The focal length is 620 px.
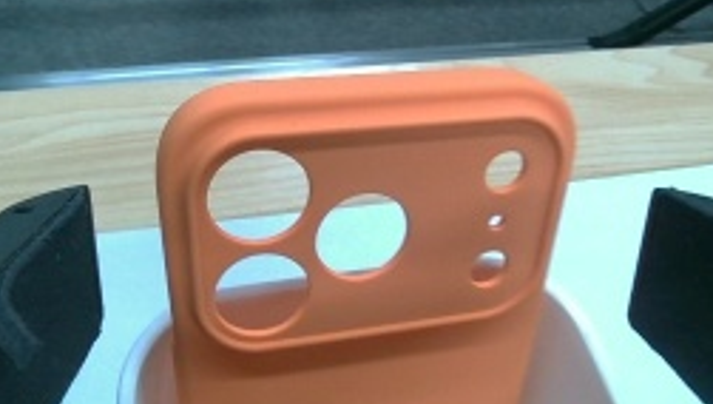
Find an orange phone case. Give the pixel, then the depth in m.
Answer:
(367, 337), 0.122 m

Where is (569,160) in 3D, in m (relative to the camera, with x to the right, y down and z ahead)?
(0.037, -0.007, 0.113)

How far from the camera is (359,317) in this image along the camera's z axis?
0.12 metres

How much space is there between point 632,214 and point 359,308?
0.684ft

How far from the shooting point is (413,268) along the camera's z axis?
11.5cm

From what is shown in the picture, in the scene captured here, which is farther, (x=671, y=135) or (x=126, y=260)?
(x=671, y=135)

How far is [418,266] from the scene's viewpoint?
0.377ft

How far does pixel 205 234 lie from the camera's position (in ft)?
0.32

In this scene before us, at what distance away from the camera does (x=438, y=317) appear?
12.3cm

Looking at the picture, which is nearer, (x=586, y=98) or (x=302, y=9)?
(x=586, y=98)

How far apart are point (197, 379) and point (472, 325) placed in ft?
0.18

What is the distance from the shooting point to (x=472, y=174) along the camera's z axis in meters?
0.11

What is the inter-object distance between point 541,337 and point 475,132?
5.9cm

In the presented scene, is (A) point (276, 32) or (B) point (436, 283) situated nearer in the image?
(B) point (436, 283)

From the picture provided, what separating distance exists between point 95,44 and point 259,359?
1300 millimetres

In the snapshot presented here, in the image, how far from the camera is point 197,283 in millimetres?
102

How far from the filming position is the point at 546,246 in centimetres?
12.0

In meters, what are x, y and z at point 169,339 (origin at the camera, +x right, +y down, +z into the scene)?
(-0.037, 0.027, 0.118)
